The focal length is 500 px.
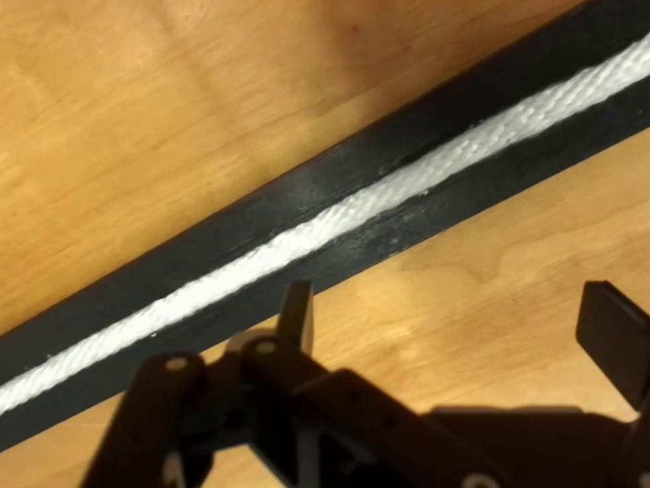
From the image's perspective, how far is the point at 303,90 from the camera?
0.300 m

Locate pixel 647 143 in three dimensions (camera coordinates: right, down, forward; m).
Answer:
(0.194, -0.061, 0.288)

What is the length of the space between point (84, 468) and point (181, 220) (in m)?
0.248

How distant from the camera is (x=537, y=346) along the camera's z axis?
34.5cm

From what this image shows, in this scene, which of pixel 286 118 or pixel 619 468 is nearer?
pixel 619 468

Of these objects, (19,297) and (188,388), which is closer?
(188,388)

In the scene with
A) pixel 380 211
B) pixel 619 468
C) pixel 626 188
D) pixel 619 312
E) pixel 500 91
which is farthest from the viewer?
pixel 626 188

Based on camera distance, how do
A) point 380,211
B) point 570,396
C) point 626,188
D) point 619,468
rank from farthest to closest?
1. point 570,396
2. point 626,188
3. point 380,211
4. point 619,468

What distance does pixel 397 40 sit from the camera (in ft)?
0.931

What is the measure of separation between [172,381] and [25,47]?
293 mm

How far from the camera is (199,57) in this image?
0.300 meters

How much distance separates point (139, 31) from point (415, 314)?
0.817 ft

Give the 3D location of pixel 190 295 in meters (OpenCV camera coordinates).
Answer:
(-0.078, 0.030, 0.295)

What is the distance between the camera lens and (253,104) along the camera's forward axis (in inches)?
12.06

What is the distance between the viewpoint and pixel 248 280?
288 millimetres

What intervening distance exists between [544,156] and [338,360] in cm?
20.5

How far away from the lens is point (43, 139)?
1.082 feet

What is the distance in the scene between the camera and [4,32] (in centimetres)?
30.8

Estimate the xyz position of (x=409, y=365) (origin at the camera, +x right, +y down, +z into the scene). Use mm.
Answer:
(63, 90, 362)

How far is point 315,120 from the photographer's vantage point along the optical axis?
1.002 feet

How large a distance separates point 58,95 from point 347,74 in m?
0.179

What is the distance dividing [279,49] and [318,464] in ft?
0.824

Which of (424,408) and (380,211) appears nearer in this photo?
(380,211)
